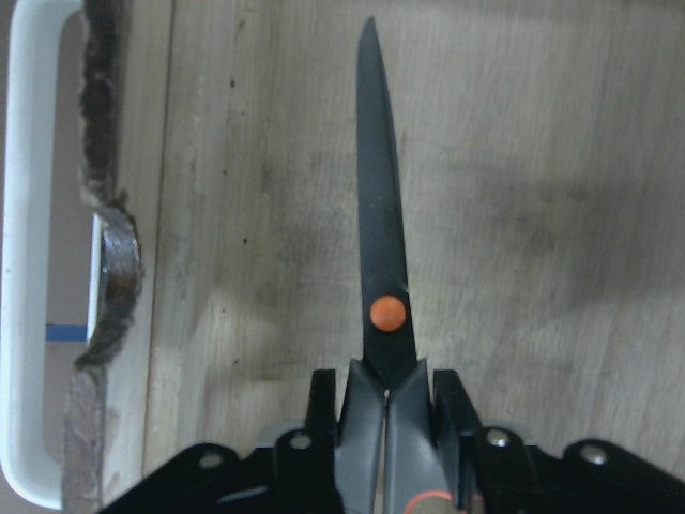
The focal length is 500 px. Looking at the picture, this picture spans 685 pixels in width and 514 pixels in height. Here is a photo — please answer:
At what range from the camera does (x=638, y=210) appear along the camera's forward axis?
0.186 metres

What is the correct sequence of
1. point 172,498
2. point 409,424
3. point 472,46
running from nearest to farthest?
point 172,498 → point 409,424 → point 472,46

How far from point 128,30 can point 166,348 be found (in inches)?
3.43

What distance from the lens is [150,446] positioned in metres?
0.152

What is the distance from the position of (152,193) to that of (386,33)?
9.8 centimetres

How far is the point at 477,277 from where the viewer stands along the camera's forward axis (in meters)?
0.186

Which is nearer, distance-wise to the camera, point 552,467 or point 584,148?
point 552,467

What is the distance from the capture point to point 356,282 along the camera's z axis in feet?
0.606

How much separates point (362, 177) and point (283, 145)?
0.156 feet

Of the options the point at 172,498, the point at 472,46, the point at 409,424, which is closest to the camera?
the point at 172,498

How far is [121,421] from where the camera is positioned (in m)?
0.133

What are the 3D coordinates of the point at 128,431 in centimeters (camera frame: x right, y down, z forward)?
(-6.1, 4.9, 13.9)

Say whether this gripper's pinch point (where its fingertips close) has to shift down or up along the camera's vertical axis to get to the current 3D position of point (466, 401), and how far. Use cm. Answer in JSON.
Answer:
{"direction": "up", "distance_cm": 1.8}

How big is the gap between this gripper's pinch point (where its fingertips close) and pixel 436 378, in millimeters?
27

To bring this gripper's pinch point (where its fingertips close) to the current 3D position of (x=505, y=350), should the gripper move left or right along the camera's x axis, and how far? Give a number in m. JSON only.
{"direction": "right", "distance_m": 0.049}

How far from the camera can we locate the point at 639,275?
19.0cm

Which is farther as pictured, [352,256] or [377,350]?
[352,256]

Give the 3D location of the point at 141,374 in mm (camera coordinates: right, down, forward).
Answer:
(-60, 34, 143)

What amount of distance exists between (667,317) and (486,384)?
0.077 metres

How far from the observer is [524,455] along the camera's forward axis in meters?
0.108

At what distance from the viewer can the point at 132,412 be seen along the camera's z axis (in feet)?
0.457

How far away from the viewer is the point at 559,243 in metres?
0.186

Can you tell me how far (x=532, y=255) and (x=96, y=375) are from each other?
0.149 metres

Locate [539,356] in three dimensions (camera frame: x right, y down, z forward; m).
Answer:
(0.075, 0.039, 0.192)

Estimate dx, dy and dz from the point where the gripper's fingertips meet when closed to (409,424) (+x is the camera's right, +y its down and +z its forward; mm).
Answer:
(5, -12, -23)

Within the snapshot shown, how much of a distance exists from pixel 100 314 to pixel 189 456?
50 millimetres

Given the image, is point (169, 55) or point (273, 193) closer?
point (169, 55)
